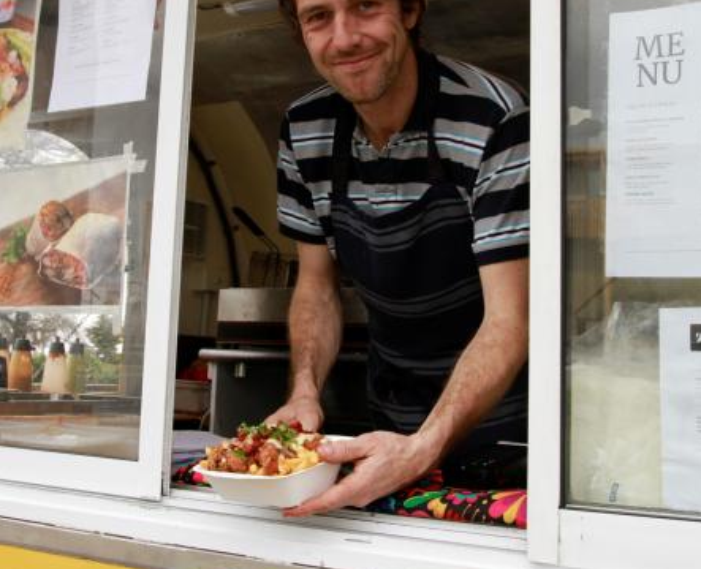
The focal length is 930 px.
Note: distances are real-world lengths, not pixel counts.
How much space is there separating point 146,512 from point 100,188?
0.76 metres

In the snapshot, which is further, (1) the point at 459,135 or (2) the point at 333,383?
(2) the point at 333,383

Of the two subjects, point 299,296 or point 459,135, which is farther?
point 299,296

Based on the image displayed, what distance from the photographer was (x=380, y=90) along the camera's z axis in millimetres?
2160

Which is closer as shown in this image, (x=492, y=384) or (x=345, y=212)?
(x=492, y=384)

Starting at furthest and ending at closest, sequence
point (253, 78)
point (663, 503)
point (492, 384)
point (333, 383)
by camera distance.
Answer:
point (253, 78) → point (333, 383) → point (492, 384) → point (663, 503)

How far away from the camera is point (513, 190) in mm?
1987

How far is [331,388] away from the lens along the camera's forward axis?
3.54m

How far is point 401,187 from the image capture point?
224cm

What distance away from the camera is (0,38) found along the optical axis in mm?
2418

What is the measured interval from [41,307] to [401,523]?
1.09 metres

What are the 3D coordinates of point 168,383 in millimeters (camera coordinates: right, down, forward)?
(-387, 210, 1981)

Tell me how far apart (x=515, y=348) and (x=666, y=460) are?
0.52 m

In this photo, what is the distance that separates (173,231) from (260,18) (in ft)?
7.52

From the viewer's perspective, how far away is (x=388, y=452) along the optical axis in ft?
5.67

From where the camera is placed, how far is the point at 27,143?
2345mm

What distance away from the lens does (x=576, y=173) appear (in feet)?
4.99

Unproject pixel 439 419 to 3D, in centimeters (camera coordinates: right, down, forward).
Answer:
(17, 27, 184)

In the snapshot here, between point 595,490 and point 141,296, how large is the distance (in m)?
1.09

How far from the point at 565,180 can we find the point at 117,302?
3.58 feet

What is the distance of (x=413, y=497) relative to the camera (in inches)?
71.6

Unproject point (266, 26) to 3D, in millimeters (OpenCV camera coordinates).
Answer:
(-374, -1154, 4082)

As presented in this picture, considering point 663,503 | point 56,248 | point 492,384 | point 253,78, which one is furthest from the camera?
point 253,78
